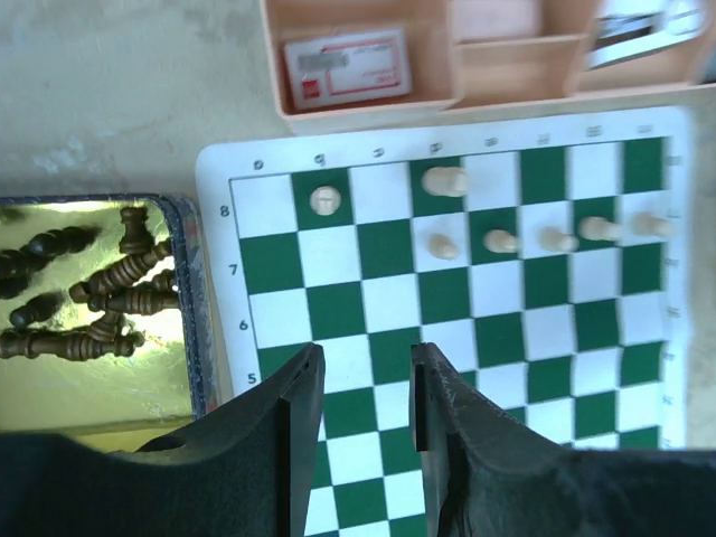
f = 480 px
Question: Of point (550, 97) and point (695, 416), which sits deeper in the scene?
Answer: Point (695, 416)

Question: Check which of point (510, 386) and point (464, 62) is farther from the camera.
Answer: Point (510, 386)

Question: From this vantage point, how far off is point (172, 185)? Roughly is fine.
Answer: 302mm

